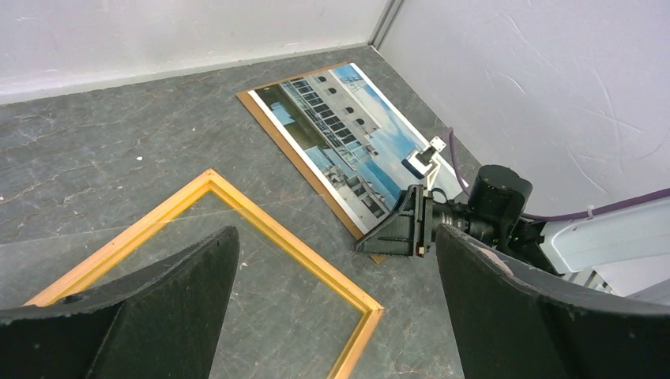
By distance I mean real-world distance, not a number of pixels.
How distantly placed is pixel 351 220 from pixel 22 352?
0.532m

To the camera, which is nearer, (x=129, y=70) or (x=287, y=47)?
(x=129, y=70)

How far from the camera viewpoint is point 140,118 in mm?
540

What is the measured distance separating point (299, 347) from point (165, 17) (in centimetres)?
54.6

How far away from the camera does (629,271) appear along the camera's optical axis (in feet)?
2.246

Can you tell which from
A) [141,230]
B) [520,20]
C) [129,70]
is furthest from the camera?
[520,20]

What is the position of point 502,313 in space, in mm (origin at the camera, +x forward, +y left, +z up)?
(88, -42, -32)

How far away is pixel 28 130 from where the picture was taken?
46.7cm

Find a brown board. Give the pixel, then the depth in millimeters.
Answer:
(297, 159), 605 millimeters

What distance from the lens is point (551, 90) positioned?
2.196ft

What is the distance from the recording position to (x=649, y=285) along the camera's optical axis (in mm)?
668

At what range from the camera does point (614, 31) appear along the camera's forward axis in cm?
57.1

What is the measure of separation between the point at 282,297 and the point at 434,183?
0.390 m

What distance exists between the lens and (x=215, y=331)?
0.122 m

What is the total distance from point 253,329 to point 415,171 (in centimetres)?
31.1

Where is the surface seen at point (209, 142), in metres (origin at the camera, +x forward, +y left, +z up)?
(0.563, 0.216, 0.080)

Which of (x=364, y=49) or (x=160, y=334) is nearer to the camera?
(x=160, y=334)

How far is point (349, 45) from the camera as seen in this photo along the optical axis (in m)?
0.872
